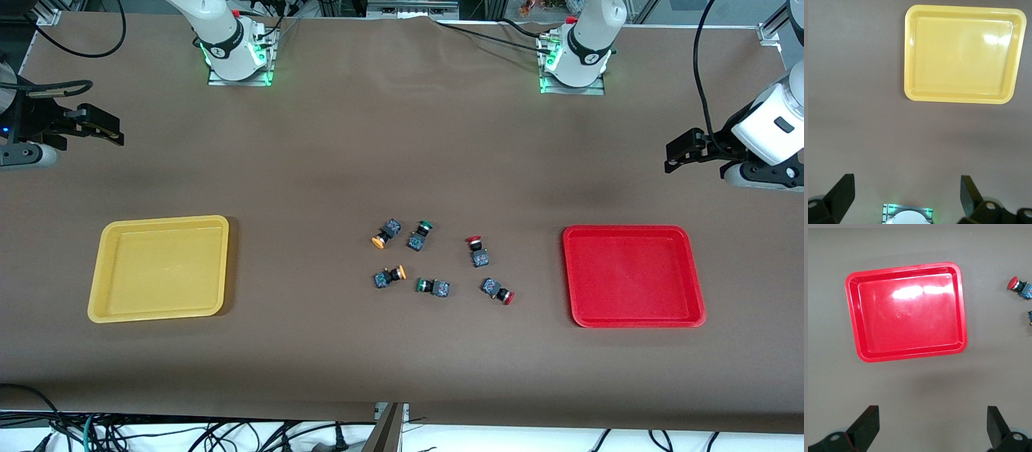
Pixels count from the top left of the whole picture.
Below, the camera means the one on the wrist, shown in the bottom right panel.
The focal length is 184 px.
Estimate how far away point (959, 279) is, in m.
0.52
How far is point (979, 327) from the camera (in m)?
0.57
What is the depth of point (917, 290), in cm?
54.7
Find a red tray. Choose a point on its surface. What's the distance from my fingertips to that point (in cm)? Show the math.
Where the fingertips would meet: pixel (933, 409), depth ≈ 16.4 cm
Red tray: pixel (906, 315), depth ≈ 55.7 cm
Forward = object depth − fingertip depth = 55.7 − 16.4 = 39.3 cm
Right of the fingertips ≈ -10.8 cm
Down from the fingertips ≈ -13.8 cm
Straight-line distance = √(forward² + right² + down²) = √(39.3² + (-10.8)² + (-13.8)²) = 43.0 cm
